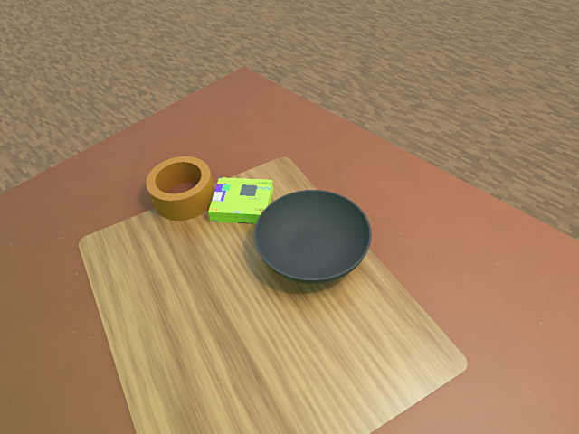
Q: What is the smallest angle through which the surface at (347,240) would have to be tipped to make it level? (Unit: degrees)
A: 32 degrees
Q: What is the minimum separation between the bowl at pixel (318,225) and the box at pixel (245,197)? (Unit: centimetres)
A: 1.3 centimeters
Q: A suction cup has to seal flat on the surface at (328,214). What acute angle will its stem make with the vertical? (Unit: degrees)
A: 42 degrees
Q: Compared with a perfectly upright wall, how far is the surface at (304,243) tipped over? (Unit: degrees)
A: 90 degrees
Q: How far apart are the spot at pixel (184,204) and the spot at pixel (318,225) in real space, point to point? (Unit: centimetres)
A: 21.6 centimeters
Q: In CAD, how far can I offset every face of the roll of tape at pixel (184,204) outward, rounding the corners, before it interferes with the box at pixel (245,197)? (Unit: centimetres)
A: 0.5 centimeters
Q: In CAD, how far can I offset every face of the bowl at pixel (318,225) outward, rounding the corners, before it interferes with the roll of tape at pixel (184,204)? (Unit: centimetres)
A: 11.1 centimeters
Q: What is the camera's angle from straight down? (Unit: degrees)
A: 42 degrees
